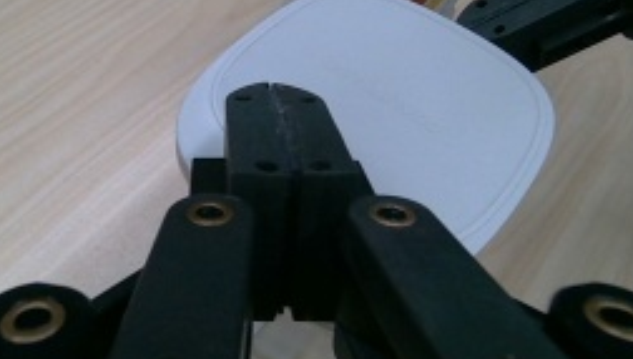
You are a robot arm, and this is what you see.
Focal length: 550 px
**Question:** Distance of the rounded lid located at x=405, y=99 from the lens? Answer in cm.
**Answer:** 12.1 centimeters

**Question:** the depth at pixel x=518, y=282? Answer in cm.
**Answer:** 24.7 centimeters

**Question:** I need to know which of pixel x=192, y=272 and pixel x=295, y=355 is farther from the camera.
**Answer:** pixel x=295, y=355

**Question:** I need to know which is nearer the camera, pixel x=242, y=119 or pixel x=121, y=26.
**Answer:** pixel x=242, y=119

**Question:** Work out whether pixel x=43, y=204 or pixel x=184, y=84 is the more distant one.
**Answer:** pixel x=184, y=84

